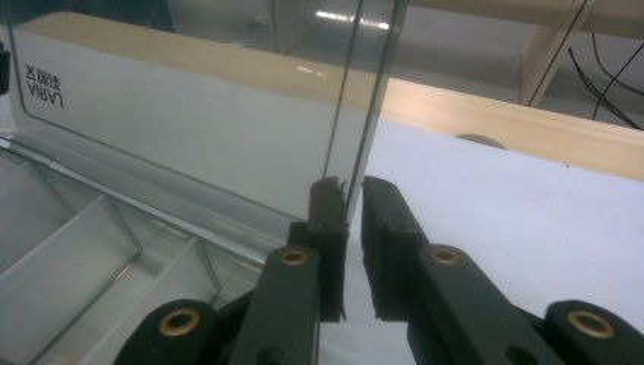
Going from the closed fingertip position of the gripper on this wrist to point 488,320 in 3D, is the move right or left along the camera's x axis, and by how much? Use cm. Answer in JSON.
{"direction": "right", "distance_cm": 1.7}

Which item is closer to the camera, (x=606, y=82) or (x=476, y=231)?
(x=476, y=231)

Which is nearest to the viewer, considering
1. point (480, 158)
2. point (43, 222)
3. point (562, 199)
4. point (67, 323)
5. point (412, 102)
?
point (67, 323)

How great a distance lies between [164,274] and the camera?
0.111 m

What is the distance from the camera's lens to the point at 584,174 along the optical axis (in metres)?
0.202

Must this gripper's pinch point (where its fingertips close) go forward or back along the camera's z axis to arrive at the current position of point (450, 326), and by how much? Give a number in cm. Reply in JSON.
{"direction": "back", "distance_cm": 5.9}

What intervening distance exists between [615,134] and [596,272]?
0.169 meters

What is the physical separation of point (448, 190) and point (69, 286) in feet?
0.629

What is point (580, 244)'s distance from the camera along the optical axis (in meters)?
0.169

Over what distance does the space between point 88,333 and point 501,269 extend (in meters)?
0.188

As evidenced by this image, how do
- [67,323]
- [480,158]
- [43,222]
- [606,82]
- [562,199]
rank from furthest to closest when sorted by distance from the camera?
[606,82] → [480,158] → [562,199] → [43,222] → [67,323]

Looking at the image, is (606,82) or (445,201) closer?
(445,201)

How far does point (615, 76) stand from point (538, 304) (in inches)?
78.28

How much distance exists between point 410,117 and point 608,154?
148mm

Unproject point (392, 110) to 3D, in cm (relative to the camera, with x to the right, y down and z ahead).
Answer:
(6.2, -6.4, 28.6)

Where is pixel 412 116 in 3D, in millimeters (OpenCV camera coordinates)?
(78, -57, 280)

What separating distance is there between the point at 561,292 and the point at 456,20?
234.4 cm

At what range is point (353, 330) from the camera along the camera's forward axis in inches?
5.54

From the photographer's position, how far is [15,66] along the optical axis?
0.567ft

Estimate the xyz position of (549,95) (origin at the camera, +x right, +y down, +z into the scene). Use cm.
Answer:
(102.1, -39.8, 146.5)

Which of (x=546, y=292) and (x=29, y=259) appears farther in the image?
(x=546, y=292)

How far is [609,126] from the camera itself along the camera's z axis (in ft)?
0.885

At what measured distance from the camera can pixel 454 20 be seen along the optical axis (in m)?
2.086

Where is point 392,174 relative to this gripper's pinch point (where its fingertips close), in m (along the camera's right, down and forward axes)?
(0.035, -0.014, 0.091)

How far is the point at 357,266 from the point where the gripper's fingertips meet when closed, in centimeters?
5.9

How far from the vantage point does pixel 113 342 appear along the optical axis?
3.91 inches

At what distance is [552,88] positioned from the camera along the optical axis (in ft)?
4.906
